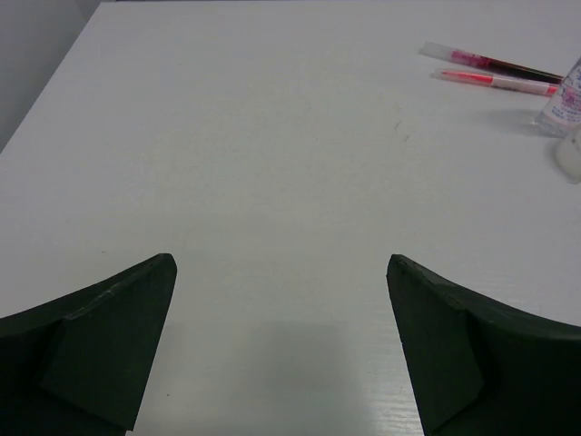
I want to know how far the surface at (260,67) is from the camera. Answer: 360 mm
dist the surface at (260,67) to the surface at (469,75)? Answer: 203 mm
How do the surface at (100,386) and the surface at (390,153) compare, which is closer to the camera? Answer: the surface at (100,386)
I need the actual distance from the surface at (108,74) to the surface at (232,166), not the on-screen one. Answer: 196 mm
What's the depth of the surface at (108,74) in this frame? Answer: 366 mm
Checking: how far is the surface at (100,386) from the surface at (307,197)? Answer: 196 mm
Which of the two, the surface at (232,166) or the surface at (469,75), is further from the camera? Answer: the surface at (469,75)
